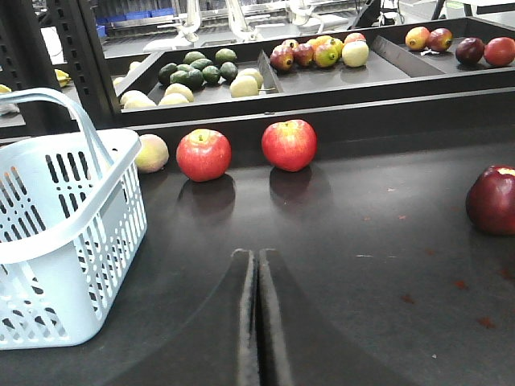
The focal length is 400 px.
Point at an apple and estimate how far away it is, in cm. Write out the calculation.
Position in the image: (203, 154)
Endpoints: (176, 155), (231, 155)
Size in the image = 231 − 176 = 55 px
Real size ≈ 9.6 cm
Distance from the camera = focal length × real size ÷ size in the image = 400 × 9.6 ÷ 55 = 69.8 cm
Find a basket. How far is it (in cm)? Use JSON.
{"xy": [74, 220], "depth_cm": 35.9}
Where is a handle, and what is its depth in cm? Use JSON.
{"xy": [35, 94], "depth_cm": 39.0}
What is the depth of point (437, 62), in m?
1.249
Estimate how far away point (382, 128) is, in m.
0.806
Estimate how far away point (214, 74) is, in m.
1.297
